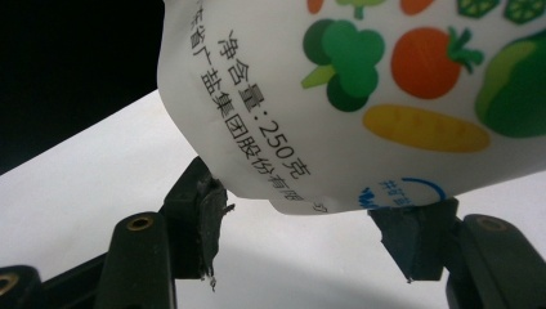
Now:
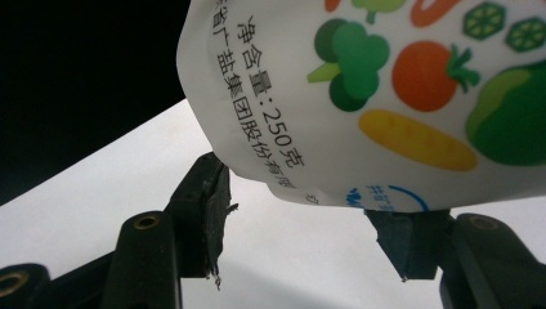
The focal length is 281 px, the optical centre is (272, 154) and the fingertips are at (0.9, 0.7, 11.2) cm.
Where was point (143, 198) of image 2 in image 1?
[125, 178]
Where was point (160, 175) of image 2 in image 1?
[144, 156]
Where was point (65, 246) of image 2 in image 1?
[42, 226]
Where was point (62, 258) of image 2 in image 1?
[39, 238]
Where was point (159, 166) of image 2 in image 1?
[142, 147]
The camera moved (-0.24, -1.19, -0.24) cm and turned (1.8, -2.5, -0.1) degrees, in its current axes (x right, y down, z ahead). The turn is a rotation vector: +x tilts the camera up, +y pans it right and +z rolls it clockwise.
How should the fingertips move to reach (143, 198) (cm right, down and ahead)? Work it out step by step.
In image 1: (125, 178)
Lens distortion: small
Without the rotation = (125, 178) rotated by (-1.8, 2.5, 0.1) degrees = (140, 186)
Disparity in y = 186 − 198 = -12 px
Pixels from centre = 186 − 154 = 32 px
Depth = (focal length × move down − pixels from centre × move ahead) / disparity = (281 × (-1.19) − 32 × (-0.24)) / (-12) = (-334.39 − (-7.68)) / (-12) = -326.71 / (-12) = 27.2 cm
Right of the camera ≈ -12.6 cm
Down from the camera ≈ 4.4 cm
Offset = (right, down, depth) − fingertips = (-12.6, 4.4, 27.2) − (0.9, 0.7, 11.2) = (-13.5, 3.7, 16.0) cm
Is that point where the fingertips would close? no
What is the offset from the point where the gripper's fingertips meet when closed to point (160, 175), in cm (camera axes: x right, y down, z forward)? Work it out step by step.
In image 1: (144, 156)
Lens distortion: small, but the point shifts too little to triangulate reliably
Depth by eye ≈ 29.5 cm
Right of the camera = (x − centre x) × depth / focal length = (160 − 272) × 29.5 / 281 = -11.8 cm
Down from the camera = (y − centre y) × depth / focal length = (175 − 154) × 29.5 / 281 = 2.2 cm
Offset = (right, down, depth) − fingertips = (-11.8, 2.2, 29.5) − (0.9, 0.7, 11.2) = (-12.7, 1.5, 18.3) cm
Is that point where the fingertips would close? no
